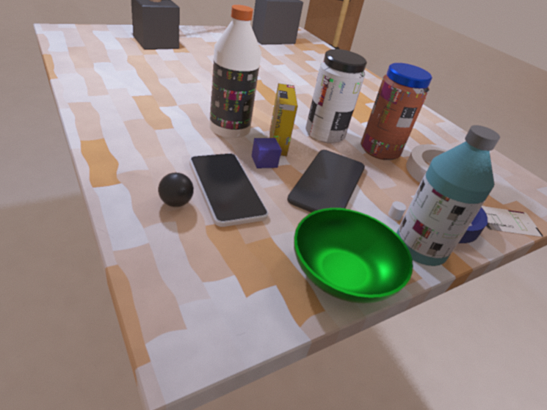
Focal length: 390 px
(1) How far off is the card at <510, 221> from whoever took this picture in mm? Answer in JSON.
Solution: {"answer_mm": 581}
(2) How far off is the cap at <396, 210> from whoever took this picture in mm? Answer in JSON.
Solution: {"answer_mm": 532}
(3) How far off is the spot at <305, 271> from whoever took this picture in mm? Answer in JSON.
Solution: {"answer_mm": 398}
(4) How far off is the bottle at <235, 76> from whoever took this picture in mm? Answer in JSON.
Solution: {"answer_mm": 572}
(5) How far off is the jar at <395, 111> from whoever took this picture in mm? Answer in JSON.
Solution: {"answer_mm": 601}
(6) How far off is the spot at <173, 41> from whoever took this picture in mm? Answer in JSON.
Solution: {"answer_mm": 882}
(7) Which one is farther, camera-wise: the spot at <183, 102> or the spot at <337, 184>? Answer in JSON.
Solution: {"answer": "spot at <183, 102>"}
